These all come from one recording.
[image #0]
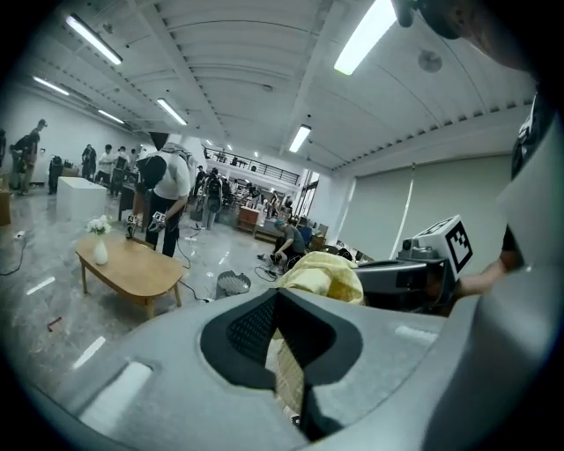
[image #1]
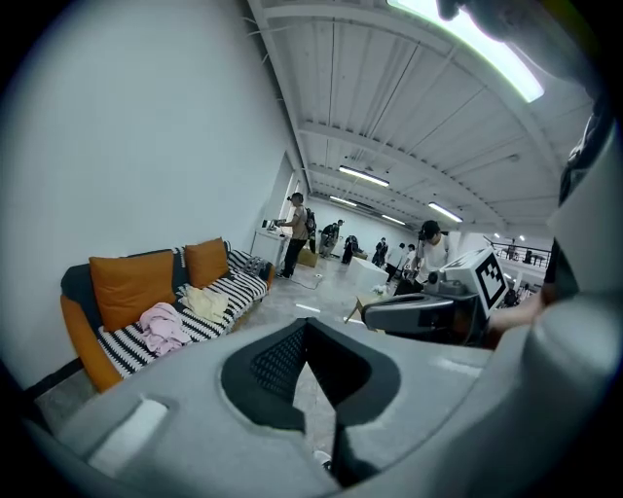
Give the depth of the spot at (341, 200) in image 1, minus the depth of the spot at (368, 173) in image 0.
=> 5.9 feet
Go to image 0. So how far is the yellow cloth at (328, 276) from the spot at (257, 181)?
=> Approx. 16.2 feet
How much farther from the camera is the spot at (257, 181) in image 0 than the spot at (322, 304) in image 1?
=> 8.2 feet
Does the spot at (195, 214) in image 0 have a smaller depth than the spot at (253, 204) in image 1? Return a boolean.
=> False
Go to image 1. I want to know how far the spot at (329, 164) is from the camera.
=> Approx. 12.3 feet
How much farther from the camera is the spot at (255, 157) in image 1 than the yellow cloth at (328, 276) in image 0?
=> 5.2 feet
